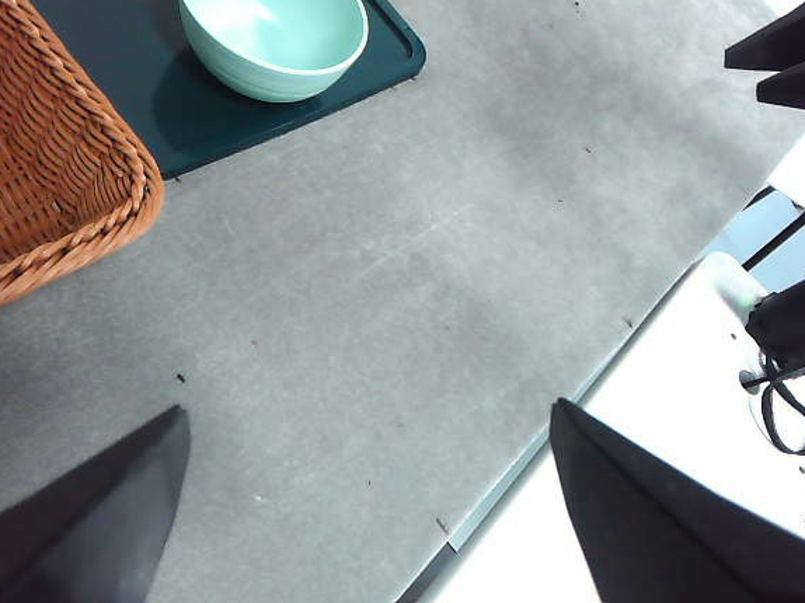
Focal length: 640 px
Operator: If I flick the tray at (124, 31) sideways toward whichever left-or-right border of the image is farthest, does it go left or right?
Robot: Right
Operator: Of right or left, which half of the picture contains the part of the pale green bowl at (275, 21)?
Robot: Left
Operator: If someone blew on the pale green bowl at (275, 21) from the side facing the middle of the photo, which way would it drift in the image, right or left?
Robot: Left
